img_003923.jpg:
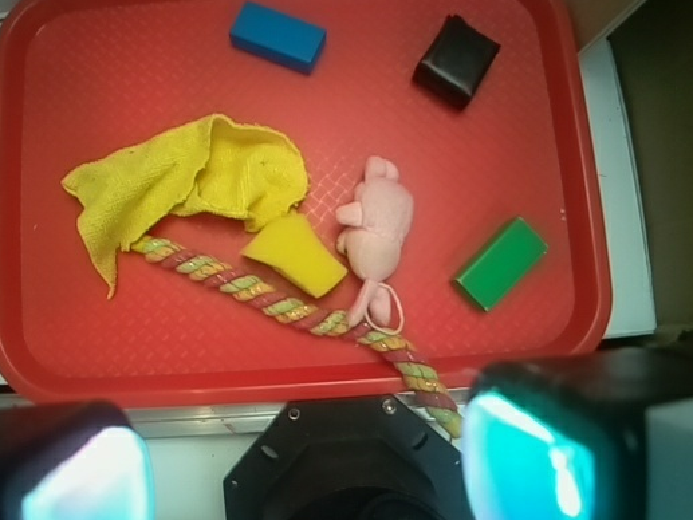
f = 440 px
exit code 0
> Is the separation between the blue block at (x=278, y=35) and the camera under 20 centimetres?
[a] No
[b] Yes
[a]
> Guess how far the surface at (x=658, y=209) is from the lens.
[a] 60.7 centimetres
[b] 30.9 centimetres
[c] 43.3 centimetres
[b]
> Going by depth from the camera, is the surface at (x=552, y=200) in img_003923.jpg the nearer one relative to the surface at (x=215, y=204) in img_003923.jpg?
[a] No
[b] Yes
[a]
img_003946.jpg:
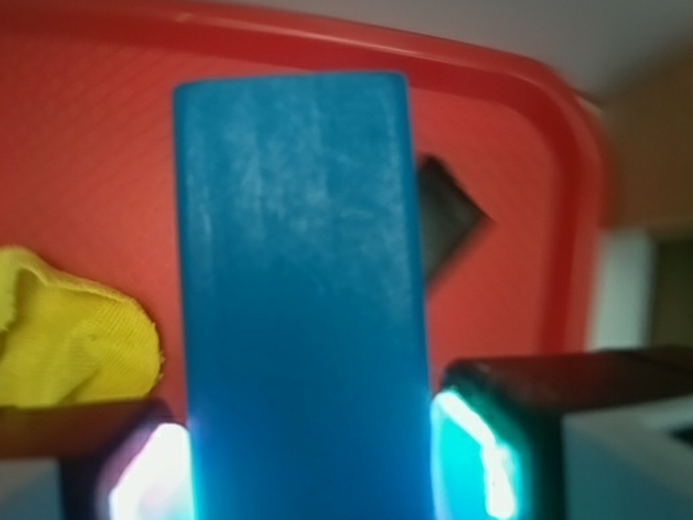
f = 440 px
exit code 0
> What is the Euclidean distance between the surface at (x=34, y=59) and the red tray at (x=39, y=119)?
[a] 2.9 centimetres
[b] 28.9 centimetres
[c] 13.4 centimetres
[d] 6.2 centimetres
[a]
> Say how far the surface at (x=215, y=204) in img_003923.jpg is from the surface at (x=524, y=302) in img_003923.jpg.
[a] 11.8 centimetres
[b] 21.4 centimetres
[b]
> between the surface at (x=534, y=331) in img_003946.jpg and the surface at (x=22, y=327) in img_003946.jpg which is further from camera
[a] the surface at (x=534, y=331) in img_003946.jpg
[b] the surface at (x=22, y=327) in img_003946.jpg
[a]
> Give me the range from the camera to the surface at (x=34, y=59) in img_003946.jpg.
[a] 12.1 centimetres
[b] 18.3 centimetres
[b]
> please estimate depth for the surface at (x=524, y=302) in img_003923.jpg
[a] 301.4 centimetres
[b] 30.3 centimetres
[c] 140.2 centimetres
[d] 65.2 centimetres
[b]
